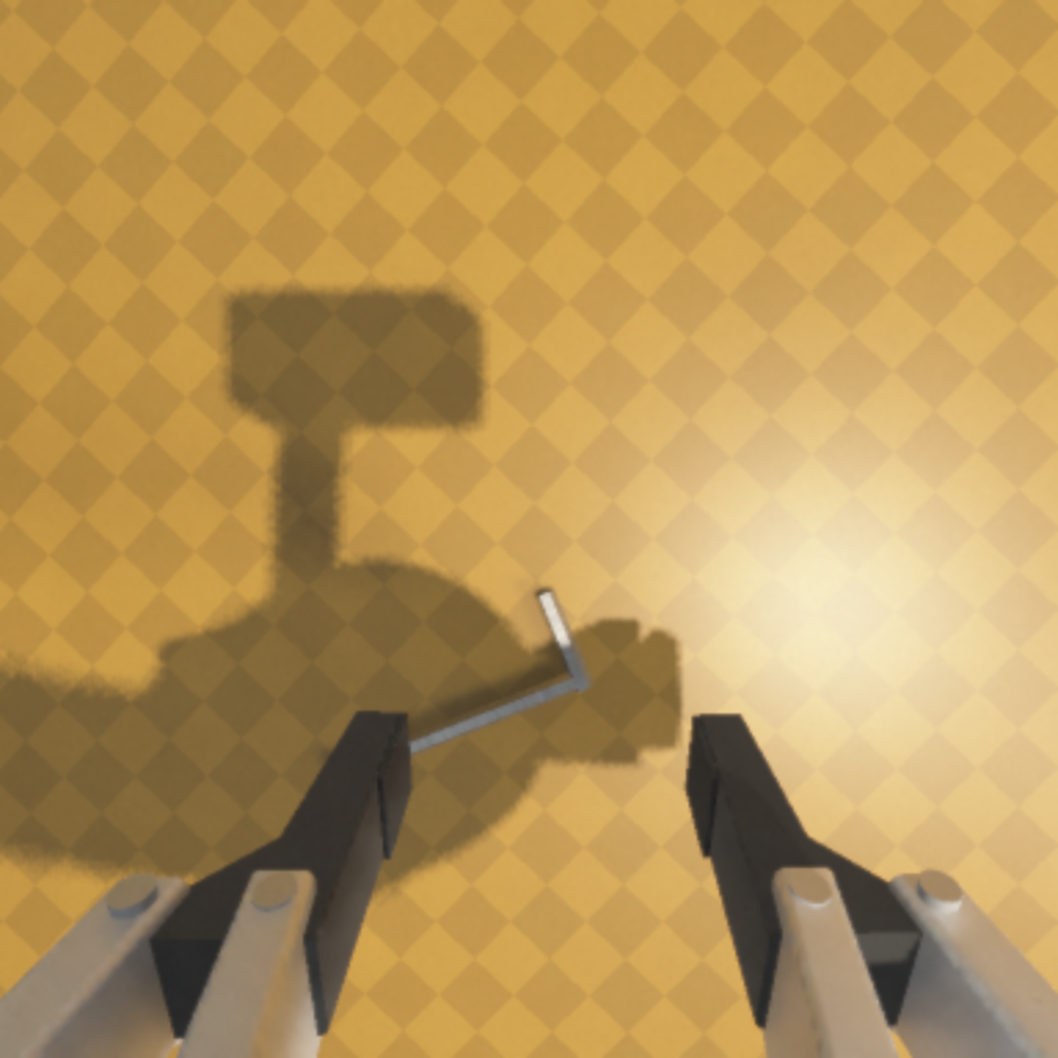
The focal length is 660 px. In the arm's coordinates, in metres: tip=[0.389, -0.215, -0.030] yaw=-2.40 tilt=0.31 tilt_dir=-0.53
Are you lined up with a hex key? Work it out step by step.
Hex key: at (524, 698)
Going straight down, the gripper lands at: (569, 680)
Error right in the image ≈ -0.011 m
Error up in the image ≈ -0.005 m
Image right, in the arm's axes = (cos(yaw), sin(yaw)) = (cos(-2.40), sin(-2.40)) = (-0.737, -0.675)
Image up, in the arm's axes = (-sin(yaw), cos(yaw)) = (0.675, -0.737)
Move = error right × image right + error up × image up = -0.011 × (-0.737, -0.675) + (-0.005) × (0.675, -0.737) = (0.005, 0.011) m
Goal = tip + move = (0.389, -0.215) + (0.005, 0.011) = (0.394, -0.204) m
Length of the move = √(0.005² + 0.011²) = 0.012 m
Lined up (within 0.02 m)? 0.012 < 0.02, so yes
